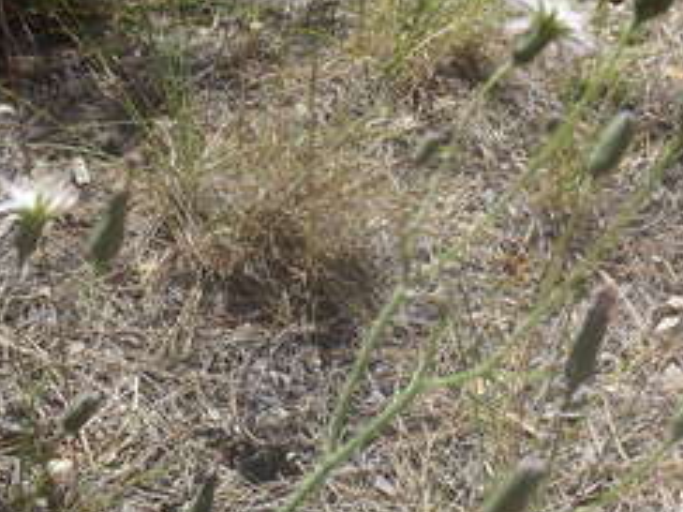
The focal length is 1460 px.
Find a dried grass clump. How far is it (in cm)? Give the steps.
Position in the image: (285, 218)
Edge pixels: (158, 187), (380, 240)
Size in pixels = √((380 - 158)² + (240 - 187)²) = 228 px
True size ≈ 16.4 cm
Distance from the camera = focal length · true size / size in pixels = 1460 · 16.4 / 228 = 105.0 cm
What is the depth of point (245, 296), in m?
1.038
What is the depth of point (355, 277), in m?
1.065
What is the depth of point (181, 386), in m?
0.967
